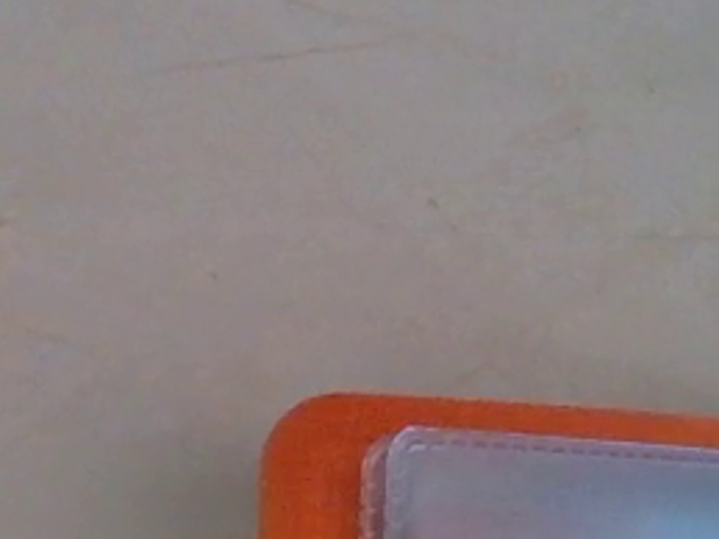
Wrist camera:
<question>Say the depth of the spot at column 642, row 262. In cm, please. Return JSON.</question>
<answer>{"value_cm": 14}</answer>
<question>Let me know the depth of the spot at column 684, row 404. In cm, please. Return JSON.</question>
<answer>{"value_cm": 14}</answer>
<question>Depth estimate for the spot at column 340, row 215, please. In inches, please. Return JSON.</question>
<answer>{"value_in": 5}</answer>
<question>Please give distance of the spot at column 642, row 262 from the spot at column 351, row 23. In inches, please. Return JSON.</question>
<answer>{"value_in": 2}</answer>
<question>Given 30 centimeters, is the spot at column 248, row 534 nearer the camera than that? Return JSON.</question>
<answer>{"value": true}</answer>
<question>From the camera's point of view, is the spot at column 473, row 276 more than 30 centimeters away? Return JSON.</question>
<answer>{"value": false}</answer>
